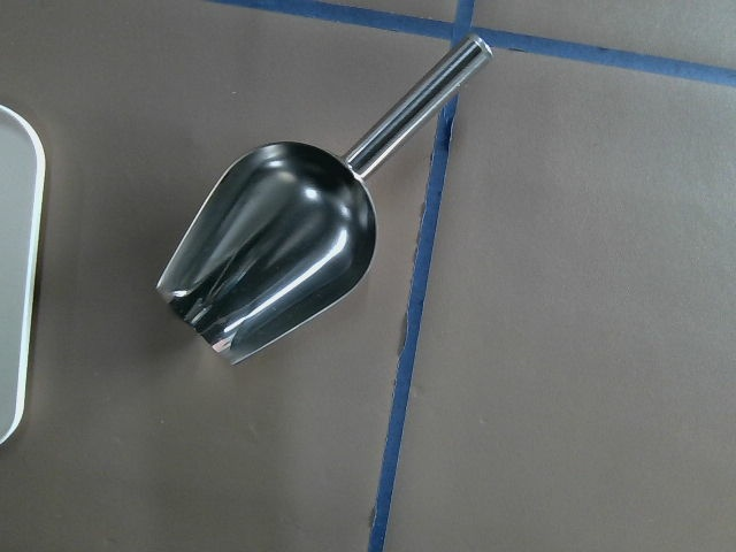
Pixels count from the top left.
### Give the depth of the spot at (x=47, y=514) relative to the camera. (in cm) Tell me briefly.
It's 36.1 cm away.

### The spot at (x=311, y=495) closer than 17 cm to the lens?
Nope.

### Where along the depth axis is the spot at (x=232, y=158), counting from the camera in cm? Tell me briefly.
Roughly 33.5 cm.

